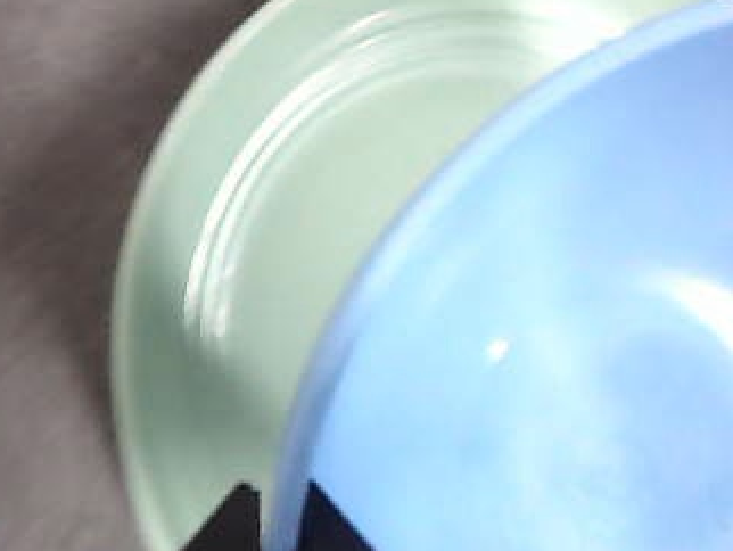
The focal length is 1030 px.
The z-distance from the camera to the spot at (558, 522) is 16.5cm.
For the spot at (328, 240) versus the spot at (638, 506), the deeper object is the spot at (328, 240).
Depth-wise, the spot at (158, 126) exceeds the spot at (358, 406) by 9.4cm.
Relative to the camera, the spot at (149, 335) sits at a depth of 20.7cm.
